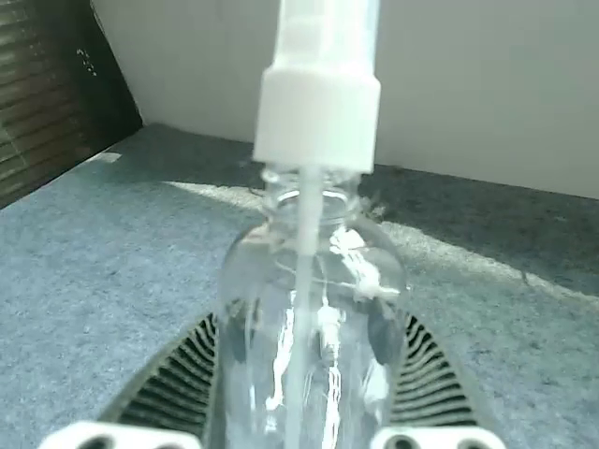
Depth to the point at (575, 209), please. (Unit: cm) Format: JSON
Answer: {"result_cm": 38.8}
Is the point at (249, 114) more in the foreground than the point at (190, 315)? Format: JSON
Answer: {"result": false}
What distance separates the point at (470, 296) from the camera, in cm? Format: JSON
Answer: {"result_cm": 33.1}
